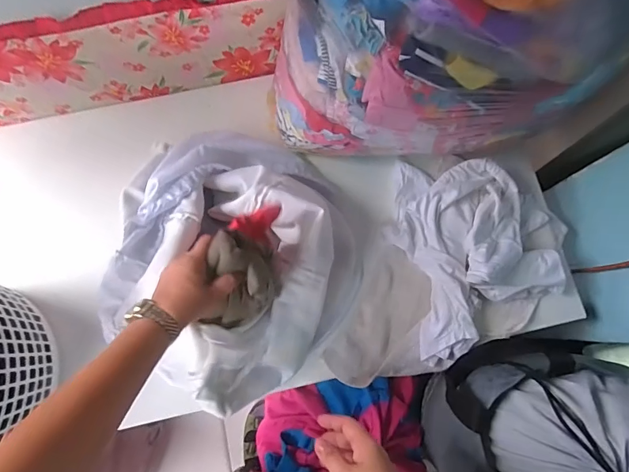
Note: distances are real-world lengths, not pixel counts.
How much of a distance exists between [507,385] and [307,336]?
0.949ft

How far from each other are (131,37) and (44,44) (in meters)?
0.126

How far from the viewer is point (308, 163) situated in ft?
2.464

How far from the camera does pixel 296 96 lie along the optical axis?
2.114ft

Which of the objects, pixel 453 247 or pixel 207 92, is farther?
pixel 207 92

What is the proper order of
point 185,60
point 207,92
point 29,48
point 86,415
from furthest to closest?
point 207,92 > point 185,60 > point 29,48 > point 86,415

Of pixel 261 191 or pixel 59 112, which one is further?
pixel 59 112

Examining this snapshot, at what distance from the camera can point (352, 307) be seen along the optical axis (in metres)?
0.719

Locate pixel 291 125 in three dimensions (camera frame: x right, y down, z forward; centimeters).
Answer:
(-3.9, -18.9, 69.6)

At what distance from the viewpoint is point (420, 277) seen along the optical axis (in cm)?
72.3

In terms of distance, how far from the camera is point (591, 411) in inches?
19.17

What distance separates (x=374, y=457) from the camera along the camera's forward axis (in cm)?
41.9

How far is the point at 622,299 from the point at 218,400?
0.689 metres

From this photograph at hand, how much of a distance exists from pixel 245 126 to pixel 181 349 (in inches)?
19.11

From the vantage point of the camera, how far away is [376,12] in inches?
17.84

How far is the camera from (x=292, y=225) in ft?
2.108

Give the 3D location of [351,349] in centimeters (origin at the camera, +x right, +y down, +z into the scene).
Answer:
(6.3, 19.7, 70.7)

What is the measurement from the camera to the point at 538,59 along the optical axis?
48.0 cm

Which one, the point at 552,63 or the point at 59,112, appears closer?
the point at 552,63

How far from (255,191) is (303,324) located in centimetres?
22.1

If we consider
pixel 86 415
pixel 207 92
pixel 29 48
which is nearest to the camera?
pixel 86 415

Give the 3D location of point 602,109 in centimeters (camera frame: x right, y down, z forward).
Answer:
(46.6, -20.5, 66.0)

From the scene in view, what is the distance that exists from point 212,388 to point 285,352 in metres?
0.122
